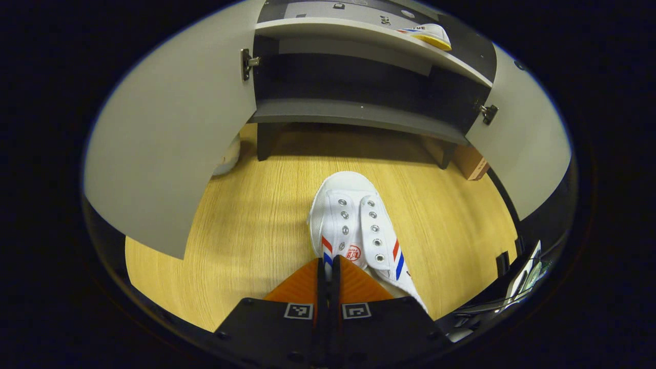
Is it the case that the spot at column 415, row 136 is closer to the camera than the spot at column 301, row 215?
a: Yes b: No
b
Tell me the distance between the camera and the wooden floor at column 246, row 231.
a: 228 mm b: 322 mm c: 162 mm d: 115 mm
a
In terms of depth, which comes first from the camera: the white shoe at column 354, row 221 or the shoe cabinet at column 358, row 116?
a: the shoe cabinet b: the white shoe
b
